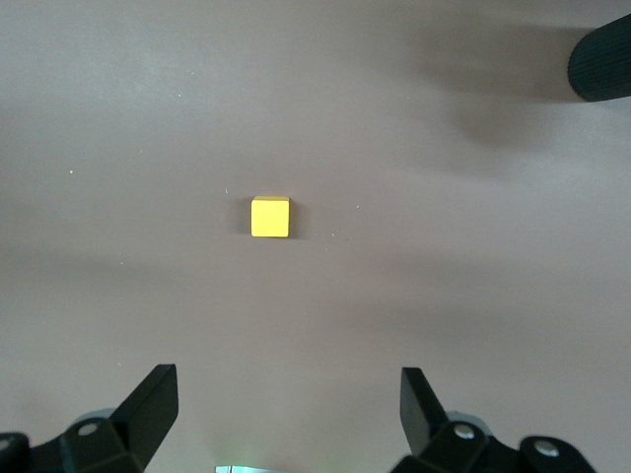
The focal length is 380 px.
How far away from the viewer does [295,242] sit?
1.875 ft

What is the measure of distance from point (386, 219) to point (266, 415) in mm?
380

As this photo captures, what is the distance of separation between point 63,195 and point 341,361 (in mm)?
487

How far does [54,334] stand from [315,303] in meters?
0.412

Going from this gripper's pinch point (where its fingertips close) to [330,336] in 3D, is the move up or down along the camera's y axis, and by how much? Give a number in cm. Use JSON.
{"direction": "down", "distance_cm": 9.6}

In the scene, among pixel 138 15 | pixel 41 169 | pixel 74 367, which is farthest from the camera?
pixel 74 367

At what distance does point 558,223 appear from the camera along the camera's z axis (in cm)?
57.4

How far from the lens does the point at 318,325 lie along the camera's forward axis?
600 millimetres

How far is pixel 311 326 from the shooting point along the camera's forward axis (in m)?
0.600

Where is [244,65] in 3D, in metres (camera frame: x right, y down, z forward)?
(-0.101, -0.235, 0.516)

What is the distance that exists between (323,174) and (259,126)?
112mm

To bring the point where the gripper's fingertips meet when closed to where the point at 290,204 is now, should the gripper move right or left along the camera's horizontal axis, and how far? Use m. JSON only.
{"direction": "left", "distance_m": 0.030}

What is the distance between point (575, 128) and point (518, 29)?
0.536 feet

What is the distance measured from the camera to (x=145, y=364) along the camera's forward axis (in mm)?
608

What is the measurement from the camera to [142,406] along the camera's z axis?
0.120 m

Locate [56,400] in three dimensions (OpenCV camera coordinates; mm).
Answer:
(-428, 266, 619)

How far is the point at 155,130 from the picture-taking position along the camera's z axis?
532 millimetres

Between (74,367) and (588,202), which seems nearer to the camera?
(588,202)

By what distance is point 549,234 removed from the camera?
0.577 metres

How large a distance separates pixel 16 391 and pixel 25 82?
48.1 cm

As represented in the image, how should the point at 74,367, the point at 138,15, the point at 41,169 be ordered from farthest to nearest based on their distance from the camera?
the point at 74,367, the point at 41,169, the point at 138,15

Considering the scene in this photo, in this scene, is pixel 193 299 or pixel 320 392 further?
pixel 320 392

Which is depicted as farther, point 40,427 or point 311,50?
point 40,427

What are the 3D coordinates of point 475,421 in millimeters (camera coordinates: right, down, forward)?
(267, 310, 640)

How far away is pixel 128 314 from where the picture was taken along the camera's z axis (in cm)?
58.9

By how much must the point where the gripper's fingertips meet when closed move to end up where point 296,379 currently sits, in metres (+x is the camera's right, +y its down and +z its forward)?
(-0.025, 0.171, 0.456)

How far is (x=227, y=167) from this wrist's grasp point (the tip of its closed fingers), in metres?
0.431
